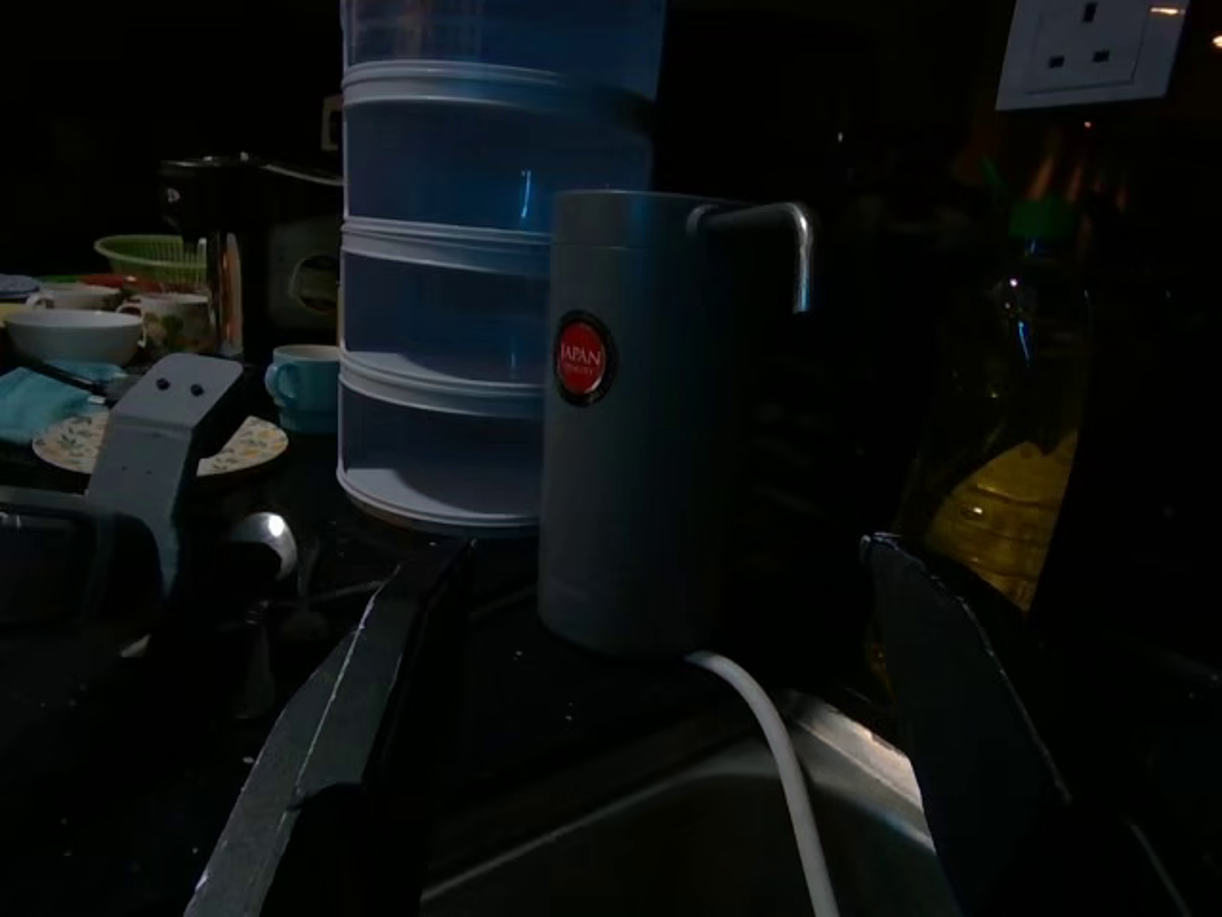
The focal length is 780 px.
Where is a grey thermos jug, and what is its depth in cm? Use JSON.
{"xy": [659, 287], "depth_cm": 36.3}
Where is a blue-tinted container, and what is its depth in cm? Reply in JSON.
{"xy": [489, 37], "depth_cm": 49.1}
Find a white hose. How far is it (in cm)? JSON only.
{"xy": [728, 669], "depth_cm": 40.9}
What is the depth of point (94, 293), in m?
0.937
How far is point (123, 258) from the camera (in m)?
1.027
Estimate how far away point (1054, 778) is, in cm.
6.7
